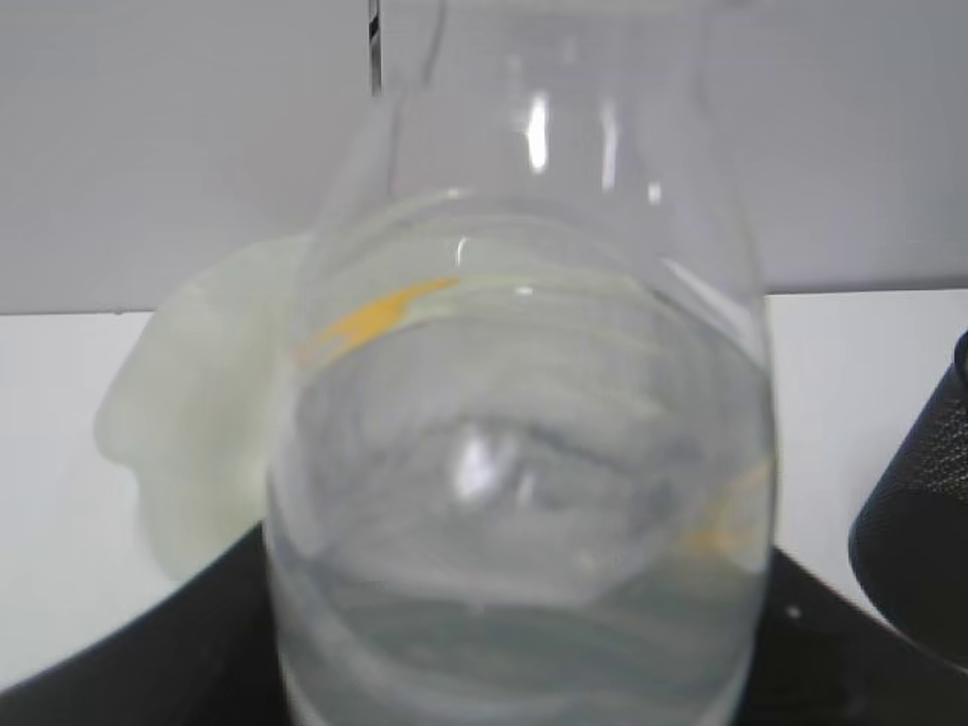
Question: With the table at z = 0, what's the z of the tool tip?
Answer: About 0.144 m.

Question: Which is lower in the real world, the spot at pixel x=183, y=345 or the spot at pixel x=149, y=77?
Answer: The spot at pixel x=183, y=345.

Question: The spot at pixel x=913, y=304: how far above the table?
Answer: About 0.000 m.

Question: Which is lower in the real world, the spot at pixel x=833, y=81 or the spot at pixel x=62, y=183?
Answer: The spot at pixel x=62, y=183.

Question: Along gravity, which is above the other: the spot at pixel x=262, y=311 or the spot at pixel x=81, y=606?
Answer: The spot at pixel x=262, y=311.

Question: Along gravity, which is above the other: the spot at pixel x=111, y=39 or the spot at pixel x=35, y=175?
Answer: The spot at pixel x=111, y=39.

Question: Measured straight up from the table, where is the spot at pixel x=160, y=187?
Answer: About 0.072 m.

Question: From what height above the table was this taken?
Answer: About 0.247 m.

